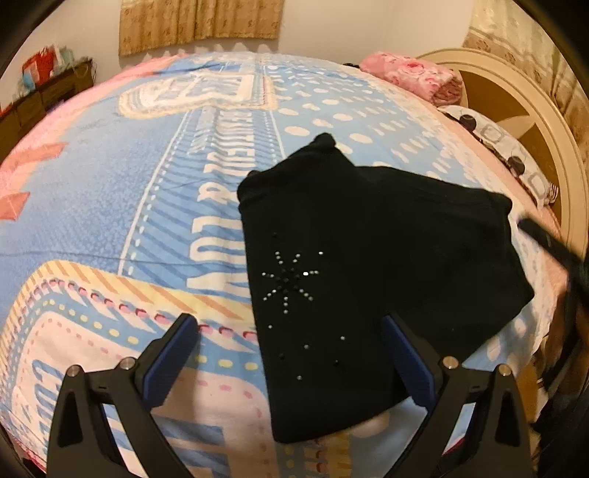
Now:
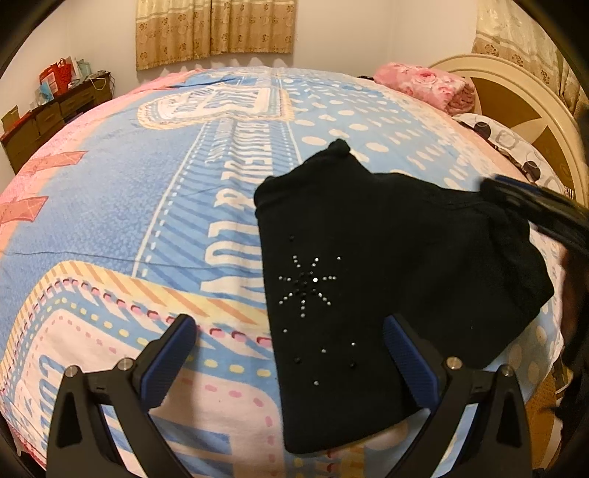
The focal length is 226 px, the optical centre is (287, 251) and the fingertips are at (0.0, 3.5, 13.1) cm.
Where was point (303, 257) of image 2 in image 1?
[286, 254]
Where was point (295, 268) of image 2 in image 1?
[277, 265]
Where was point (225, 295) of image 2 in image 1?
[210, 292]
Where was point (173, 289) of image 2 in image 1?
[160, 286]
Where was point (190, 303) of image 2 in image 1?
[177, 300]
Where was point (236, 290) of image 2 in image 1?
[221, 286]
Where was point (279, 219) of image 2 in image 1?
[263, 215]
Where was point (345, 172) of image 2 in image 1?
[331, 168]
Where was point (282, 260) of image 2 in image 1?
[266, 256]
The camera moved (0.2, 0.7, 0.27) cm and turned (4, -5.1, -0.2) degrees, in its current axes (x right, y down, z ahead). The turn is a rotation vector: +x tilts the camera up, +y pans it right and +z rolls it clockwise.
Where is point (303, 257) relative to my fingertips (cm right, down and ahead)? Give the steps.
In image 1: (286, 254)
Lens distortion: small
With the camera's turn undone = (286, 254) rotated by (-4, 5.1, 0.2) degrees = (306, 270)
Shift in y = 270 - 257 = 13 px
Pixels from centre = 270 - 251 = 19 px
Depth = (focal length * move down - pixels from centre * move ahead) / shift = (226 * 0.7 - 19 * 0.27) / 13 = (158.2 - 5.13) / 13 = 153.07 / 13 = 11.8 cm
Right of the camera = (x - centre x) * depth / focal length = (303 - 287) * 11.8 / 226 = 0.8 cm
Down from the camera = (y - centre y) * depth / focal length = (257 - 251) * 11.8 / 226 = 0.3 cm
Offset = (right, down, depth) - fingertips = (0.8, 0.3, 11.8) - (0.0, 3.5, 13.1) = (0.8, -3.2, -1.3) cm
Would the fingertips close on that exact spot? no
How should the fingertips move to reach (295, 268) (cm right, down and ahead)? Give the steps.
In image 1: (277, 265)
Lens distortion: small
With the camera's turn undone = (277, 265) rotated by (-4, 5.1, 0.2) degrees = (297, 281)
Shift in y = 281 - 268 = 13 px
Pixels from centre = 281 - 251 = 30 px
Depth = (focal length * move down - pixels from centre * move ahead) / shift = (226 * 0.7 - 30 * 0.27) / 13 = (158.2 - 8.1) / 13 = 150.1 / 13 = 11.5 cm
Right of the camera = (x - centre x) * depth / focal length = (295 - 287) * 11.5 / 226 = 0.4 cm
Down from the camera = (y - centre y) * depth / focal length = (268 - 251) * 11.5 / 226 = 0.9 cm
Offset = (right, down, depth) - fingertips = (0.4, 0.9, 11.5) - (0.0, 3.5, 13.1) = (0.4, -2.6, -1.6) cm
Would the fingertips close on that exact spot? no
